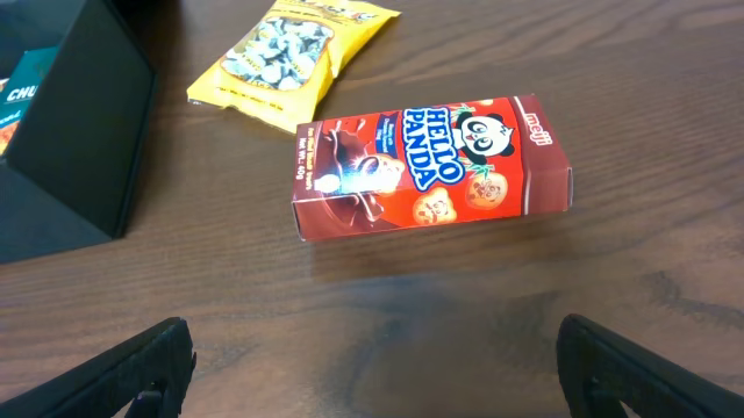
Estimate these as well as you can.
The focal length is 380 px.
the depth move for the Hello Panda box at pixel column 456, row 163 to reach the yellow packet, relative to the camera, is farther
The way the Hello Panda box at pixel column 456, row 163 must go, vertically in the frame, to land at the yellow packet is up.
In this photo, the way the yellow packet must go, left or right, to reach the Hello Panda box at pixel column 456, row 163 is right.
